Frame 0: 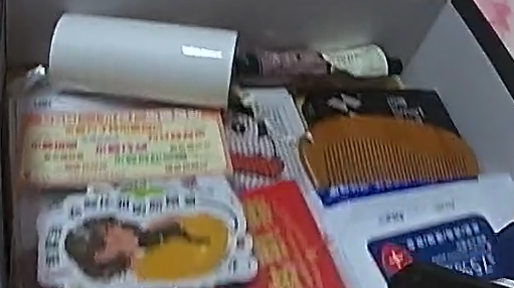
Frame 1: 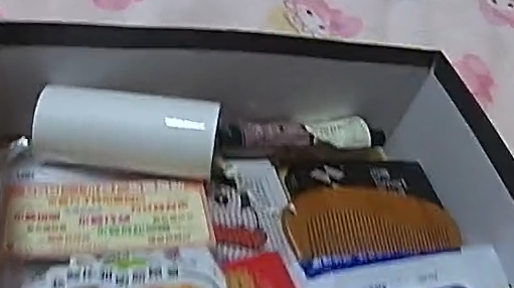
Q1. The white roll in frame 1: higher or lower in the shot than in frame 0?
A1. lower

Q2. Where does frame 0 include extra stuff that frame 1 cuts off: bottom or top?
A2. bottom

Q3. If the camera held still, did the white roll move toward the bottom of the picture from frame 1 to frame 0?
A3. no

